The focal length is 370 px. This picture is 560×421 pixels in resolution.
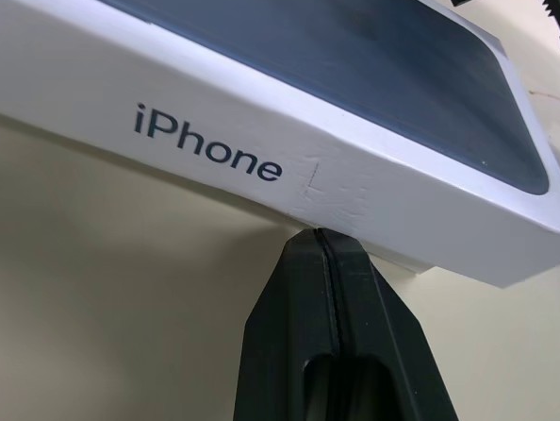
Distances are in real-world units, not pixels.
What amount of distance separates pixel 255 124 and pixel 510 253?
0.227ft

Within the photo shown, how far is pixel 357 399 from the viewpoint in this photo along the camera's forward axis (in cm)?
6.0

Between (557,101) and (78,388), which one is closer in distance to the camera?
(78,388)

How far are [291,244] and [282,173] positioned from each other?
1.7 cm

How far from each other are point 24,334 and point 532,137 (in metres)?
0.141

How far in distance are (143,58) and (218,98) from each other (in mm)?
14

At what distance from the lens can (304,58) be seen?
0.260 ft

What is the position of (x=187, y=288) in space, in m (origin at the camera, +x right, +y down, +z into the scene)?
(-0.022, 0.019, 0.089)

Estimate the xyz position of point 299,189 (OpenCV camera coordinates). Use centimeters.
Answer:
(0.4, -0.5, 8.1)

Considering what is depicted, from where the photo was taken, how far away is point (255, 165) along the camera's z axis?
77 millimetres

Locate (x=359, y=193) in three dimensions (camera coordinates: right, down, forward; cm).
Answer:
(1.7, -0.4, 8.0)

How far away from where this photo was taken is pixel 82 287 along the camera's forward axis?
0.268ft

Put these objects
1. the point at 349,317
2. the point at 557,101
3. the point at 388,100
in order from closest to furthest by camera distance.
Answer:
the point at 349,317 < the point at 388,100 < the point at 557,101

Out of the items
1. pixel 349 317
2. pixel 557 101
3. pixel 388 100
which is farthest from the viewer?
pixel 557 101

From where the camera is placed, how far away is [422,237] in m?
0.088

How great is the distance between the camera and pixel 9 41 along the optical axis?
0.061m

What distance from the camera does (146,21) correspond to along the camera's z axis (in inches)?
2.47

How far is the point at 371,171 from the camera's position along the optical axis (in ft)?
0.247

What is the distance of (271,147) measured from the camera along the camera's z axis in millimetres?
73

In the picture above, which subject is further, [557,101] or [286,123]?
[557,101]

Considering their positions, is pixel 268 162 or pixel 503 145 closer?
pixel 268 162

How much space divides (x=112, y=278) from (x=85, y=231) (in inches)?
0.49
